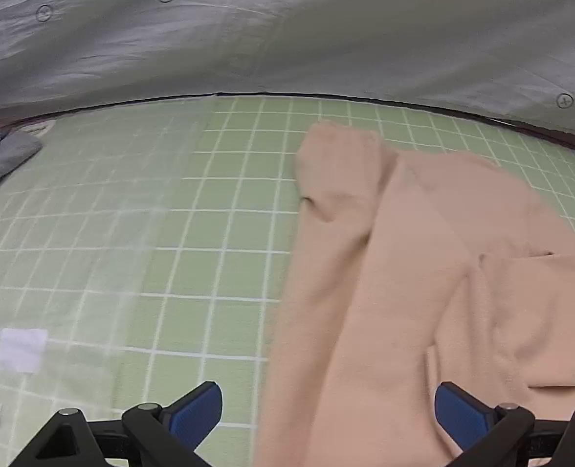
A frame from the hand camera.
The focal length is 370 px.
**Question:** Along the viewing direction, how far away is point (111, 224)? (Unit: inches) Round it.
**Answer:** 13in

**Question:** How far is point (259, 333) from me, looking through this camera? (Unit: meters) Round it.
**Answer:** 0.25m

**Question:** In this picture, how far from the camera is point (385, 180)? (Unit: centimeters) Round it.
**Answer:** 34cm

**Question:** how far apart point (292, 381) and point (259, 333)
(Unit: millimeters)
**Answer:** 50mm

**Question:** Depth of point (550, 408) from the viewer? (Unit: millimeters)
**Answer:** 196mm

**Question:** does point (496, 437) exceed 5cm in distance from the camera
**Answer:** yes

